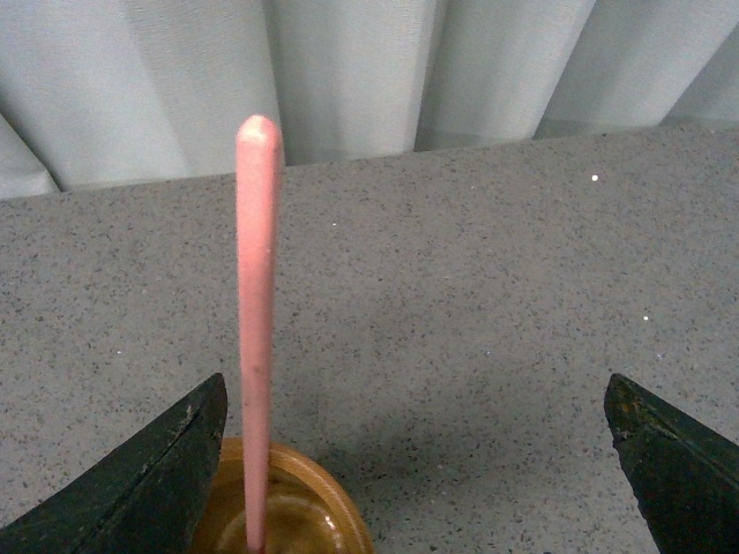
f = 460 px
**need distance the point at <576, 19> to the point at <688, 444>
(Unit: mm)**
325

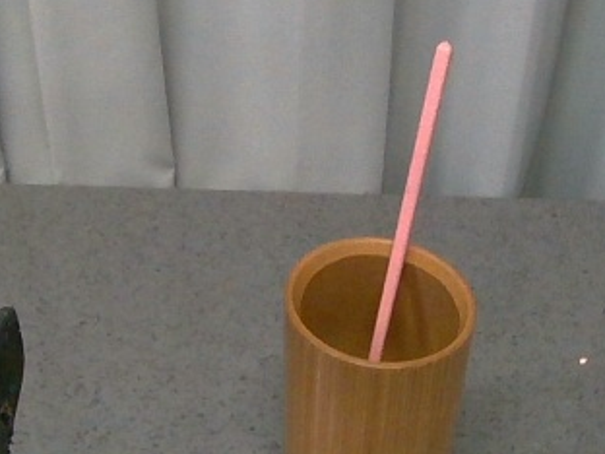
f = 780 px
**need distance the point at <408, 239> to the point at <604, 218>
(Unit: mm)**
320

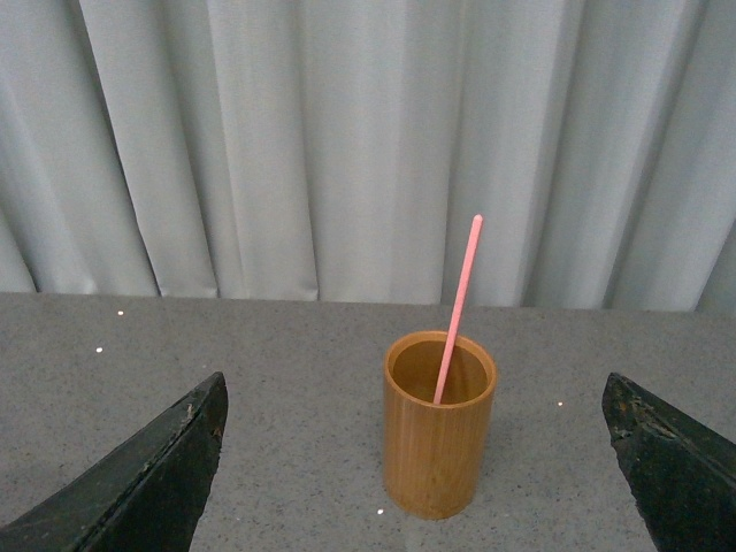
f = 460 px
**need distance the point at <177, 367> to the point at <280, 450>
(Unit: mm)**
177

